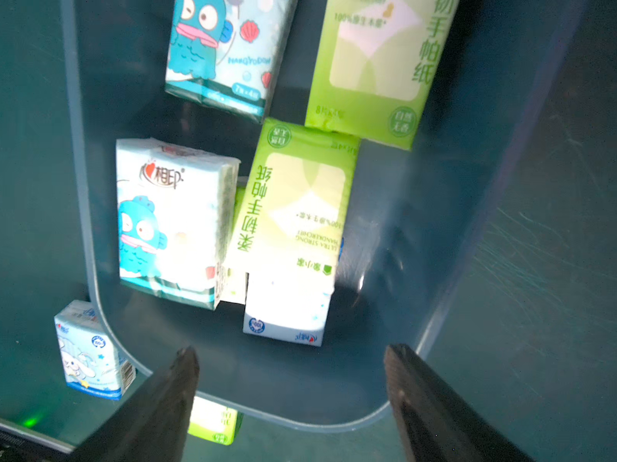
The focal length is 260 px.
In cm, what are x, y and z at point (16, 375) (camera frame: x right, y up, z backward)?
(-31.5, -14.6, -25.7)

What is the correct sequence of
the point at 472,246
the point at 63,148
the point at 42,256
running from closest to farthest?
the point at 472,246, the point at 63,148, the point at 42,256

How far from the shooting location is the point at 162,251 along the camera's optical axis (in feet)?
0.404

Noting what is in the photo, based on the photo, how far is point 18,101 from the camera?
15.9cm

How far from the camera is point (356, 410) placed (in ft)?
0.459

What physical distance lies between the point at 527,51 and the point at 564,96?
2.94 inches

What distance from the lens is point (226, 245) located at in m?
0.128

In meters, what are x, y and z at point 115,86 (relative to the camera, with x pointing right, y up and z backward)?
(-0.085, 0.059, -0.104)

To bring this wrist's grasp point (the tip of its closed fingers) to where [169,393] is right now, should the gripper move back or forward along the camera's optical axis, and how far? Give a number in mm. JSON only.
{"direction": "back", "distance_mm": 21}

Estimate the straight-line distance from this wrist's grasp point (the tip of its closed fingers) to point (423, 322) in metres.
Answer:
0.065

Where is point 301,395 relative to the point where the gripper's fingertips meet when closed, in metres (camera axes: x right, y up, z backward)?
(0.004, -0.038, -0.050)

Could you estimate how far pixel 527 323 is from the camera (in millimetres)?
187

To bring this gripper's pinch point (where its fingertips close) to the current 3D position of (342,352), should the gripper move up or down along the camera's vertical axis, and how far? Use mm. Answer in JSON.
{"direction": "down", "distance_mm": 22}

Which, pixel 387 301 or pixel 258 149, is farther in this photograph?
pixel 387 301

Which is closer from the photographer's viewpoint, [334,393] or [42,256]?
[334,393]

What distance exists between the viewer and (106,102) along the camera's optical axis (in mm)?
103

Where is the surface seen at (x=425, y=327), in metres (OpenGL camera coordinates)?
(0.051, -0.039, -0.121)

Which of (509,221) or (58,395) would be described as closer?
(509,221)

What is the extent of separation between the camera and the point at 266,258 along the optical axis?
125 mm

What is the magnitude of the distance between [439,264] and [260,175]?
88 millimetres

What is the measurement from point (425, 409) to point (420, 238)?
79 mm

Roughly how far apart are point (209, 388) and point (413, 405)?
107 millimetres

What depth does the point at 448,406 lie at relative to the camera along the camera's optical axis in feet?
0.232

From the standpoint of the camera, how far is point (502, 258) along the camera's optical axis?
0.173 meters

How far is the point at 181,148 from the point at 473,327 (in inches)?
8.37

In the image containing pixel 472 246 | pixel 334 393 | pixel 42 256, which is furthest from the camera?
pixel 42 256

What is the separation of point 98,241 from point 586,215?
263 millimetres
